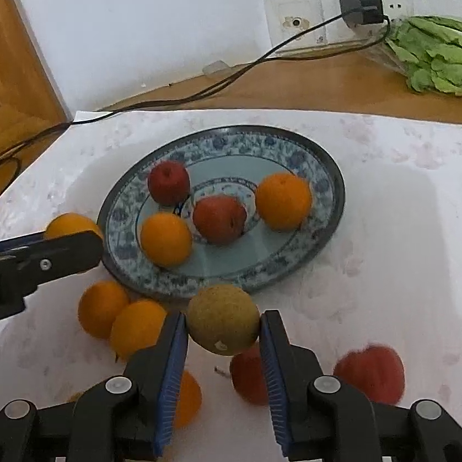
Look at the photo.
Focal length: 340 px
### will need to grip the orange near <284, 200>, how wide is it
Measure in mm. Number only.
34

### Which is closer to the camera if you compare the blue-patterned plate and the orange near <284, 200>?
orange

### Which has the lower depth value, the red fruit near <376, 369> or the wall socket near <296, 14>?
red fruit

